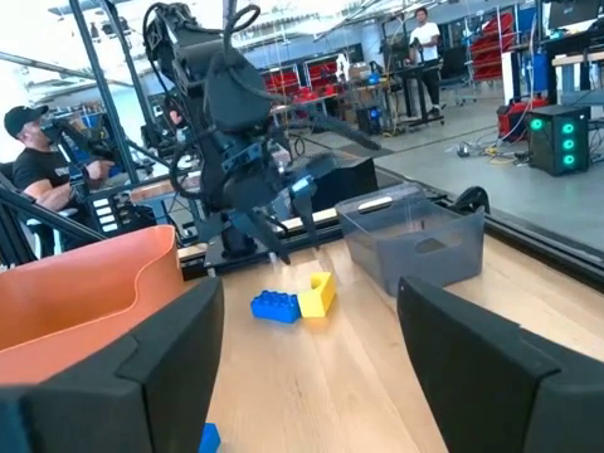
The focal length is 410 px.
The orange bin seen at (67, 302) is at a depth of 0.58 m.
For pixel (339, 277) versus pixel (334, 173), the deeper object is pixel (334, 173).
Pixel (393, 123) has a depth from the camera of 5.47 m.
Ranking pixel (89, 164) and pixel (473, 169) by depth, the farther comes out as pixel (473, 169).
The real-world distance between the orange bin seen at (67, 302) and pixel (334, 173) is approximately 2.08 m.
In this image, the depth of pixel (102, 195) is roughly 1.89 m.
